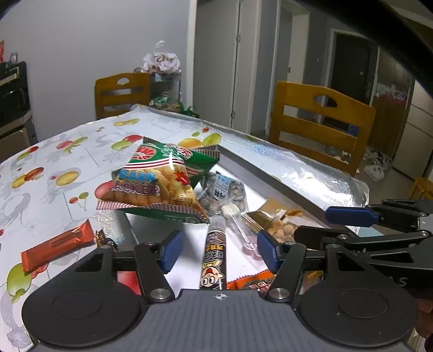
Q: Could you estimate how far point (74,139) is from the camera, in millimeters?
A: That's 477 mm.
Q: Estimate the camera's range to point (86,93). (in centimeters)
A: Looks like 107.7 cm.
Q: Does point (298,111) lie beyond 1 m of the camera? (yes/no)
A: yes
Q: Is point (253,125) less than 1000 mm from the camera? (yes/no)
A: no
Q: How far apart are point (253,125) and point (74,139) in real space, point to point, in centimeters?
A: Roughly 235.3 cm.
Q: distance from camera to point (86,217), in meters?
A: Close to 0.241 m.
